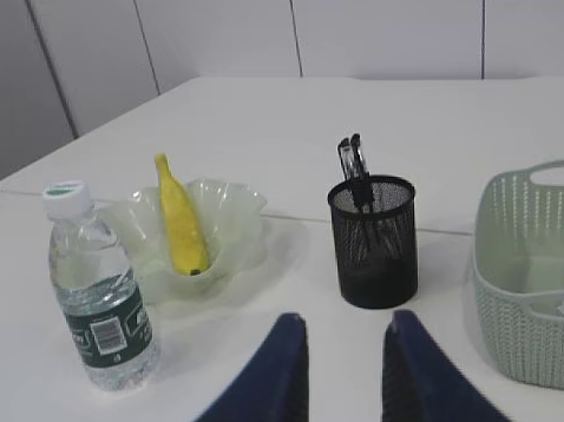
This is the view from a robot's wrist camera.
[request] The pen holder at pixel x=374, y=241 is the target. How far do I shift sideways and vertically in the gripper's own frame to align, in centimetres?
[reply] right by 3.6 cm / down by 16.9 cm
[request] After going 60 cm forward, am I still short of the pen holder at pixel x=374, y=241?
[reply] no
